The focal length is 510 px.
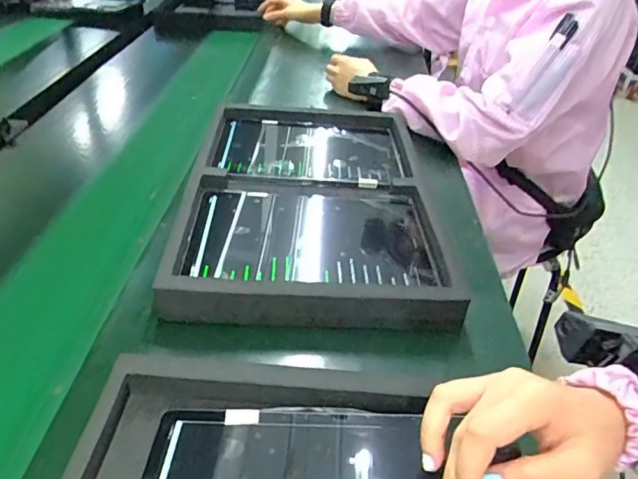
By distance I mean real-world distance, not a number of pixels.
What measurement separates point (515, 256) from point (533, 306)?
0.517 m

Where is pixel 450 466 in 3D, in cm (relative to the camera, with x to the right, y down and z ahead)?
(7.2, 12.5, 28.1)

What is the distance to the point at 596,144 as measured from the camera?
86.7 cm

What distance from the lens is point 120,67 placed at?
1309 mm

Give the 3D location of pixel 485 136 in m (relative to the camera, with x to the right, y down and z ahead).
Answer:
(0.233, -0.144, 0.713)

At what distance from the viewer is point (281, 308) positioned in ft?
1.523

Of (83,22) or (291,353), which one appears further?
(83,22)

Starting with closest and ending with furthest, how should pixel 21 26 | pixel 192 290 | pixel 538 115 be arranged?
pixel 192 290
pixel 538 115
pixel 21 26

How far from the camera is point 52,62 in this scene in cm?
124.8

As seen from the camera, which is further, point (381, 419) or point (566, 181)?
point (566, 181)

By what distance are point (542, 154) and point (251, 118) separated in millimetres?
461

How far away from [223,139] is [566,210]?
25.08 inches

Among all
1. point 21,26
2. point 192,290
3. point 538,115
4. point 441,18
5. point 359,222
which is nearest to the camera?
point 192,290

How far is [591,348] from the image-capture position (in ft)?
1.135

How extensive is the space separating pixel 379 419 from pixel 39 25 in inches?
49.03

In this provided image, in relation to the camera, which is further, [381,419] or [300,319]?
[300,319]

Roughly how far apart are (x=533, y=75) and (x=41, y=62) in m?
1.135

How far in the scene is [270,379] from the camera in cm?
38.9

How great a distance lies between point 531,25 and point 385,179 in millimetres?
310

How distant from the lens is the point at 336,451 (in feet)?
1.136

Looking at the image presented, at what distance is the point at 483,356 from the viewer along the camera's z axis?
1.517 feet

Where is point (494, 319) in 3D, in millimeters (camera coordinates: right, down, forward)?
(160, 72, 463)

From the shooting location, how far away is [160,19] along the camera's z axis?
3.965 ft
